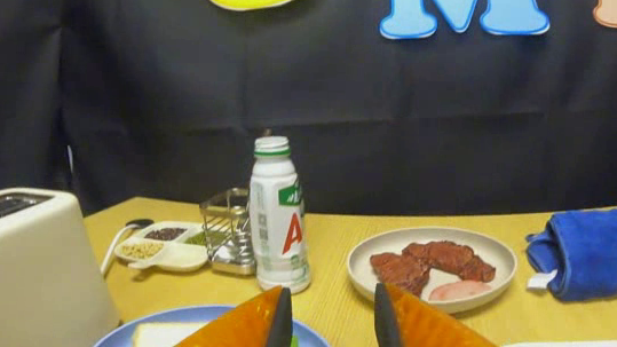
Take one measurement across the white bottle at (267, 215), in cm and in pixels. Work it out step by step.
True size ≈ 6.2 cm
Edge pixels: (248, 217), (304, 212)
Size in the image = √((304 - 248)² + (217 - 212)²) = 56 px
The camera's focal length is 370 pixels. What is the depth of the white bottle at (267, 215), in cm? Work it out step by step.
Distance from the camera = focal length × true size / size in the image = 370 × 6.2 / 56 = 41.0 cm
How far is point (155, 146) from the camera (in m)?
0.77
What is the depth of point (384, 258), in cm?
44.5
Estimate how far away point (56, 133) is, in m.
0.78
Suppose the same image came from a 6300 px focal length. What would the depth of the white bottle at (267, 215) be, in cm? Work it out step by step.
Distance from the camera = focal length × true size / size in the image = 6300 × 6.2 / 56 = 697.5 cm
